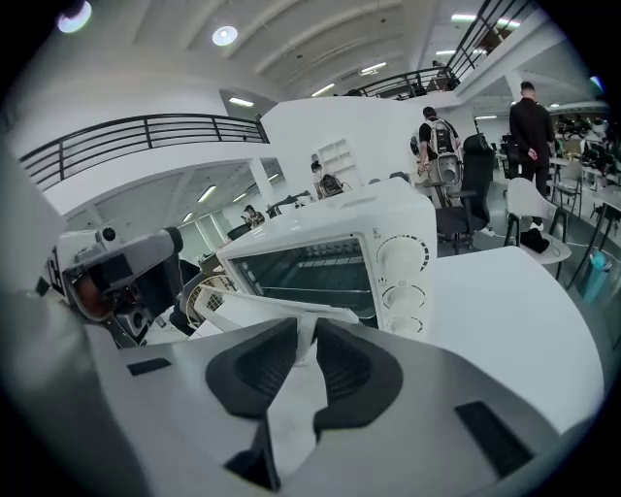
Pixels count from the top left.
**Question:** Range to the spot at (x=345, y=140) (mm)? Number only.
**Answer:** 2681

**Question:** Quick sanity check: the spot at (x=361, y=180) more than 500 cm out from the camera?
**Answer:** no

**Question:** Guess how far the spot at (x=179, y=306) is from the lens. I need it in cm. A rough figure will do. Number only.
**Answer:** 97

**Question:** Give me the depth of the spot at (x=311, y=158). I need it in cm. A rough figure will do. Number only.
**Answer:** 310

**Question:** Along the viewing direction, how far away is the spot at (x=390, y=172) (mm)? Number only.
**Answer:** 2688

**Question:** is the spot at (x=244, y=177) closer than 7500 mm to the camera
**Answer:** yes

